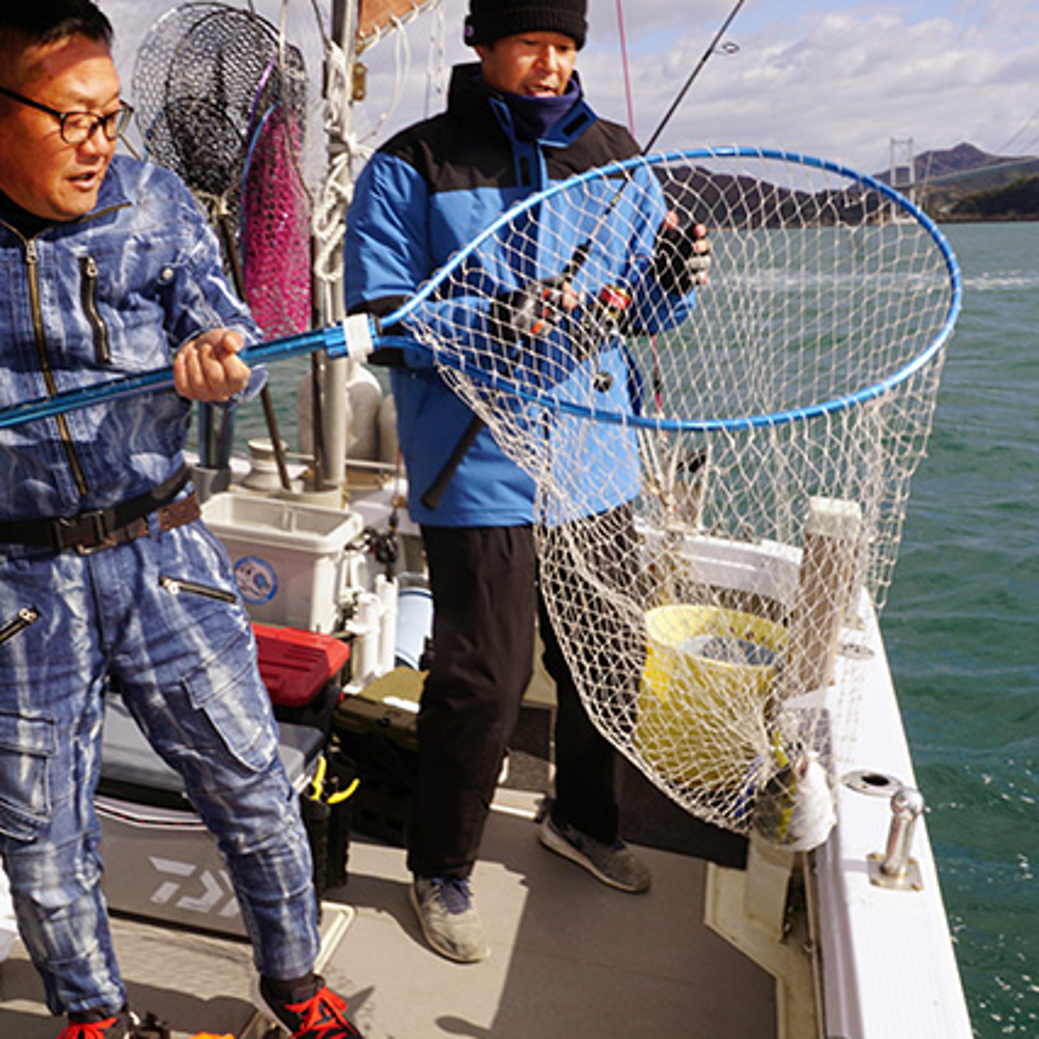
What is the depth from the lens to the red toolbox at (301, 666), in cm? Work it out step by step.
Opposite edges: (257, 657), (349, 657)
Physical size parallel to the image plane: about 21.7 cm
Size in the image = 349 - 257 = 92 px
Focal length: about 1170 px
Distance from the camera = focal length * physical size / size in the image = 1170 * 21.7 / 92 = 276.0 cm
